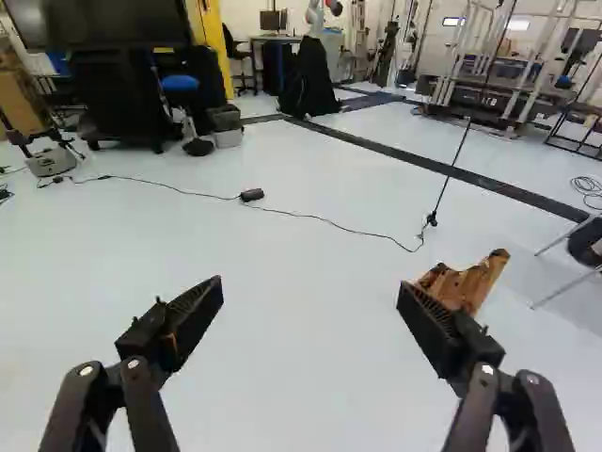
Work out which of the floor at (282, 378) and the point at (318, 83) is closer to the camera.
floor at (282, 378)
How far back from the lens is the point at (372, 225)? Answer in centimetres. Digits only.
159.8
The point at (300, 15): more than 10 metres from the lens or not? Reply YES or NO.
NO
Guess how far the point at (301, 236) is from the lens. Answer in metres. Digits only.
1.488
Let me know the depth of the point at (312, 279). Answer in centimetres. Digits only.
122.1
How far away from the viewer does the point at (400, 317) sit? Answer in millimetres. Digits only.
1062
